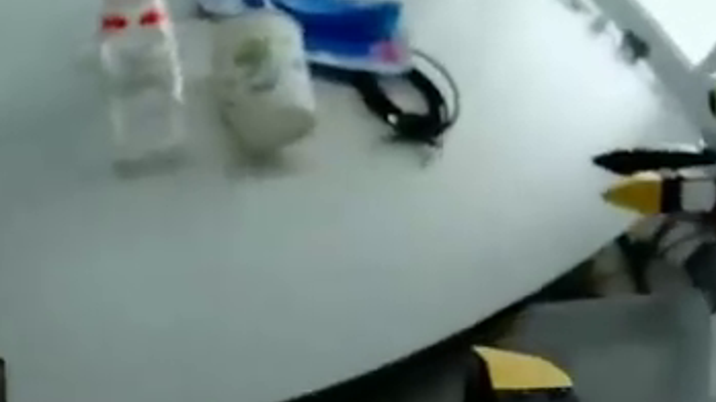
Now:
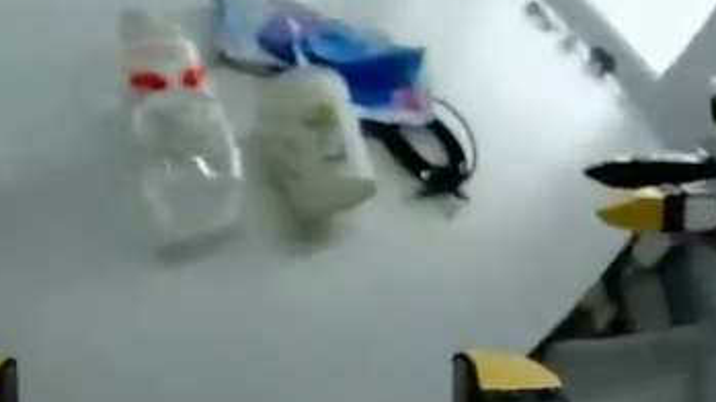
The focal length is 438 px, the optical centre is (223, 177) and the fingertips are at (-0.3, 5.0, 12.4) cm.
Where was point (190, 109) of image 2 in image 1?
[149, 47]
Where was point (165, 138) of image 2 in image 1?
[130, 73]
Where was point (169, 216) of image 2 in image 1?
[122, 135]
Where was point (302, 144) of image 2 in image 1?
[236, 75]
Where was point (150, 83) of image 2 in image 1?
[115, 24]
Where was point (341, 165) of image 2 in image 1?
[270, 93]
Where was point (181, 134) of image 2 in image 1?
[141, 68]
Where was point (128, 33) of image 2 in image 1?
out of view
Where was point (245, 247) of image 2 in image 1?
[192, 167]
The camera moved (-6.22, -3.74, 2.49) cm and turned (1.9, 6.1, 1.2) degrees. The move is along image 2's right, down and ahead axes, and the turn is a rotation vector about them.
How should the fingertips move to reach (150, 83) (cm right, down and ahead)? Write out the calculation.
Match in image 1: (115, 24)
Lens distortion: too large to triangulate
Depth ≈ 24.4 cm
Right of the camera ≈ -4.1 cm
Down from the camera ≈ -5.4 cm
From the fingertips = (right, down, depth) - fingertips = (-4.1, -5.4, 24.4) - (-0.3, 5.0, 12.4) = (-3.8, -10.4, 12.0) cm
Between the fingers? no
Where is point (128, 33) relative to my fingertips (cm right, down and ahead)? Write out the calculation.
Match in image 1: out of view, so can't triangulate
Depth ≈ 28.7 cm
Right of the camera ≈ -6.6 cm
Down from the camera ≈ -9.9 cm
From the fingertips = (right, down, depth) - fingertips = (-6.6, -9.9, 28.7) - (-0.3, 5.0, 12.4) = (-6.3, -14.9, 16.3) cm
Between the fingers? no
